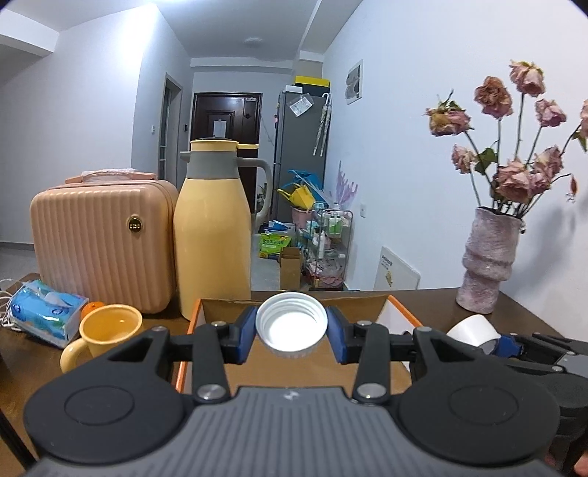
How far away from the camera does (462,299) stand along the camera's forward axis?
0.575 m

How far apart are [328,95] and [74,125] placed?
9.248 ft

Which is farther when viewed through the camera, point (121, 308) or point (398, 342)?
point (121, 308)

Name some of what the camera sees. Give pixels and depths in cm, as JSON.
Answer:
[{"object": "yellow mug", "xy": [107, 330], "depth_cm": 32.8}, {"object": "white screw cap", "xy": [291, 329], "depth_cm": 14.9}]

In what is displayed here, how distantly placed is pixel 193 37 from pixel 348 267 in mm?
3604

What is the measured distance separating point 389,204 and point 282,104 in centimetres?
190.1

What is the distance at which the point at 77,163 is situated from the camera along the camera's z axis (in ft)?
6.938

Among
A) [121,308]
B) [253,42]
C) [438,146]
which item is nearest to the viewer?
[121,308]

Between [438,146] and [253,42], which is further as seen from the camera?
[253,42]

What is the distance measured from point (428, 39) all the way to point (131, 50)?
263.7 centimetres

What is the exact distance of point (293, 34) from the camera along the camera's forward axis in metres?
2.814

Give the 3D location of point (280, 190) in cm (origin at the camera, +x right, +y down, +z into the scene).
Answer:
(-12.7, -56.5, 283.1)

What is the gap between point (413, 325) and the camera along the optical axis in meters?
0.388

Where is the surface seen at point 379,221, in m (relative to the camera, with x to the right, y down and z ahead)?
(0.540, -0.145, 1.646)

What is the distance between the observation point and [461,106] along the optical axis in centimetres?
84.4

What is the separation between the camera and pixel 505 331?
0.460 metres

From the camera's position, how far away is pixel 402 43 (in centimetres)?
119.9

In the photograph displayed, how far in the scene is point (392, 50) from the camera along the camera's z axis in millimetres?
1323
